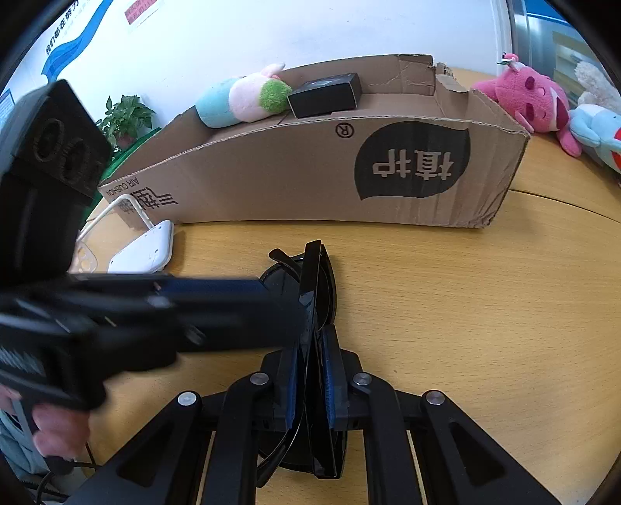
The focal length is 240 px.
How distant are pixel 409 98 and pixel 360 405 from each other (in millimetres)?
428

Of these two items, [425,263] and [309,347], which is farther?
[425,263]

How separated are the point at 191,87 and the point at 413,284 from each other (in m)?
1.263

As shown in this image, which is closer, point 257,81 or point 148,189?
point 148,189

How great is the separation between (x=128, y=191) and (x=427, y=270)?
297 millimetres

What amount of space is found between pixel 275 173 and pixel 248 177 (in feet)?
0.071

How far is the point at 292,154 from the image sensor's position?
13.0 cm

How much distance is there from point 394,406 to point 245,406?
4.5cm

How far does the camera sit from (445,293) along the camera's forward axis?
0.427 ft

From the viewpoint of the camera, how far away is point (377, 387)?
7.1 centimetres

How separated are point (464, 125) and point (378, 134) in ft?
0.152

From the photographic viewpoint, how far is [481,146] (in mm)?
89

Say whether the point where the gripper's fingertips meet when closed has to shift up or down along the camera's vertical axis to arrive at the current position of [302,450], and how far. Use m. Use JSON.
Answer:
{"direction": "down", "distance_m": 0.042}

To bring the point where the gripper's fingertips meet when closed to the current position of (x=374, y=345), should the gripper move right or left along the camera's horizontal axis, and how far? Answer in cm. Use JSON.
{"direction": "right", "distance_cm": 3.4}

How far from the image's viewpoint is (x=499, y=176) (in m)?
0.100

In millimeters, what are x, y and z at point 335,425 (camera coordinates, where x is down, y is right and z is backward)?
(48, 8, -63)

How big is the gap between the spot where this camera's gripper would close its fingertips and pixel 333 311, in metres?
0.018

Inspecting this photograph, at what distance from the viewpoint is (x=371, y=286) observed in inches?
5.76

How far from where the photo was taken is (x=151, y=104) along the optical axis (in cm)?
85.6

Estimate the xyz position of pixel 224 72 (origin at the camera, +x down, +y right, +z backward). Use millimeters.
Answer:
(-856, -373, -719)

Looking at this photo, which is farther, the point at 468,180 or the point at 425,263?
the point at 425,263

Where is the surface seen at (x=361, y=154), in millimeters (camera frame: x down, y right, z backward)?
(-64, 28, -120)

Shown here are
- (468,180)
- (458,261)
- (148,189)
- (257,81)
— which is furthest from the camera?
(257,81)

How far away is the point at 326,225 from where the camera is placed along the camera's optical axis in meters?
0.184

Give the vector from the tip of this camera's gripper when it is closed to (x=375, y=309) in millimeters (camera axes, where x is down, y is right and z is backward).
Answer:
(-13, 38, -8)

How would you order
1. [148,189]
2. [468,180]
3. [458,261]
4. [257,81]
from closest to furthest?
[468,180]
[458,261]
[148,189]
[257,81]

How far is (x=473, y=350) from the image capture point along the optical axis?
0.349 ft
